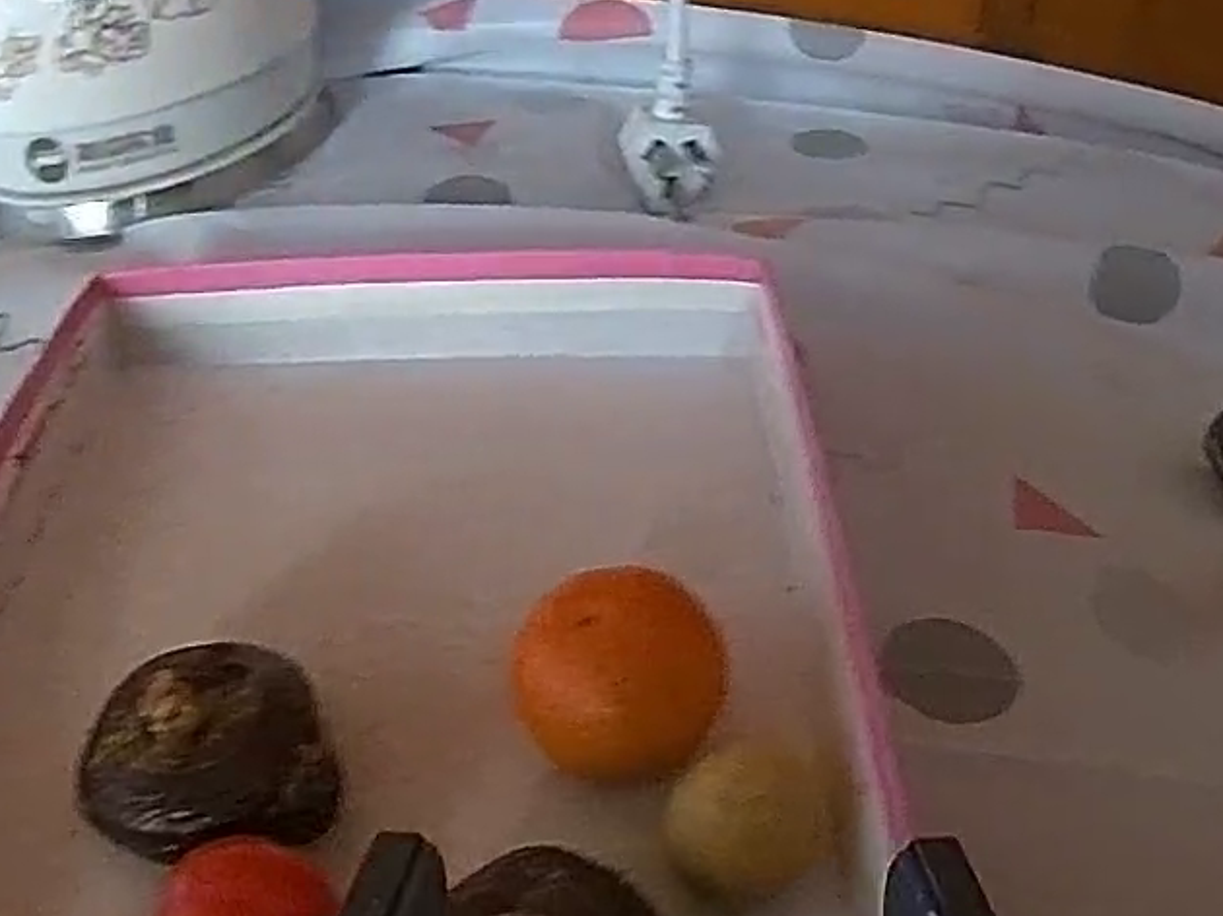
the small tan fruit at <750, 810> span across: 3.0 cm
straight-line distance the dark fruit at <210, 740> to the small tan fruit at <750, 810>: 9.2 cm
